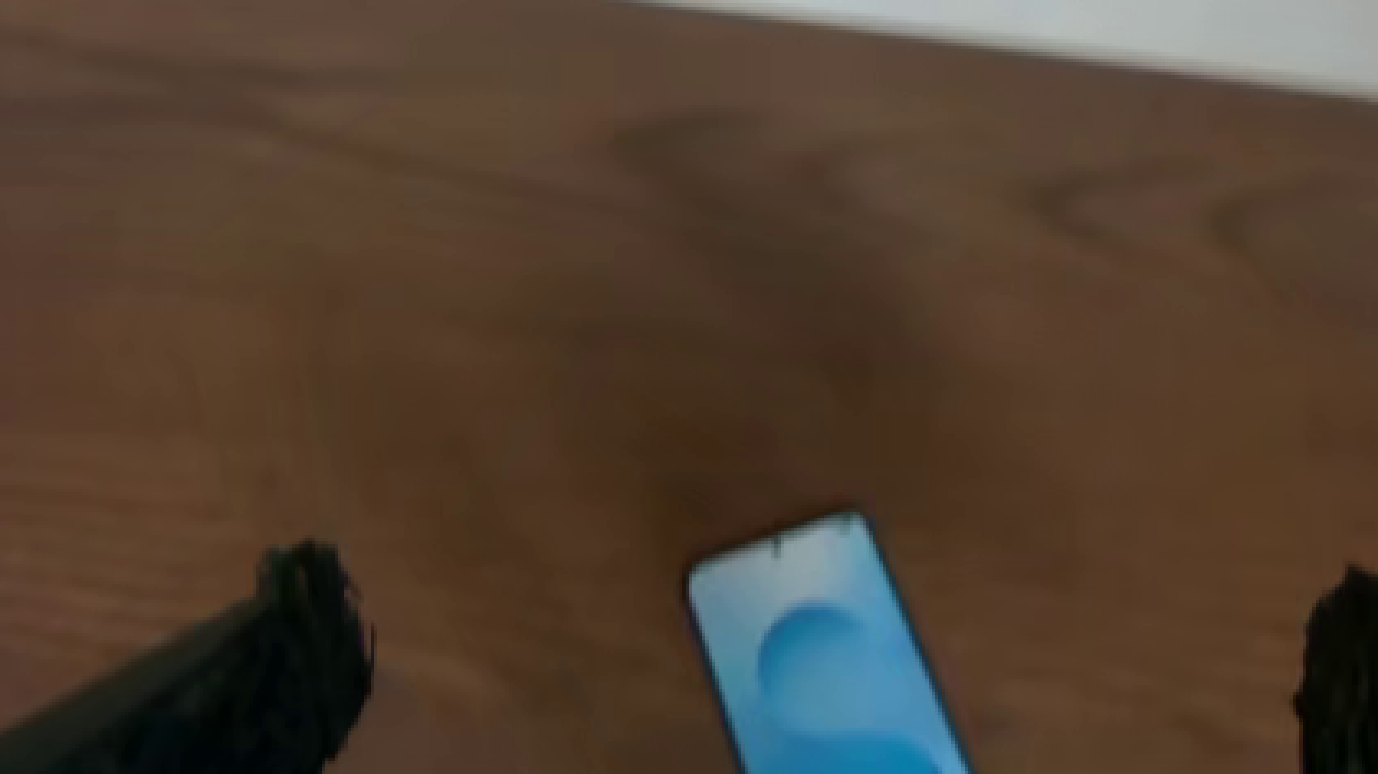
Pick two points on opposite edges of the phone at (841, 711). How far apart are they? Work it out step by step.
Physical size ≈ 7.2 cm
Opposite edges: (739, 749), (930, 679)
Size in pixels = √((930 - 739)² + (749 - 679)²) = 203 px
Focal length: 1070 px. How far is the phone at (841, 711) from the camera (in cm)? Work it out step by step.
Distance = focal length · physical size / size in pixels = 1070 · 7.2 / 203 = 38.0 cm
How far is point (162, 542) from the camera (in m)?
0.38
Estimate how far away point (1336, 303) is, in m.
0.51
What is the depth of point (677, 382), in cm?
44.3
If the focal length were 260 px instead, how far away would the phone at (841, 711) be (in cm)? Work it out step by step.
Distance = focal length · physical size / size in pixels = 260 · 7.2 / 203 = 9.2 cm
